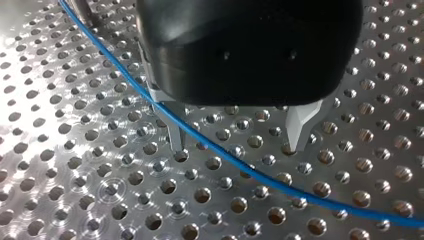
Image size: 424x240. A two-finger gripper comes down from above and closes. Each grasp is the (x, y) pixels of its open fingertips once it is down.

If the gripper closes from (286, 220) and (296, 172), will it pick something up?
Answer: Yes

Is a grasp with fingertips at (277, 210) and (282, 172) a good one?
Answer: Yes

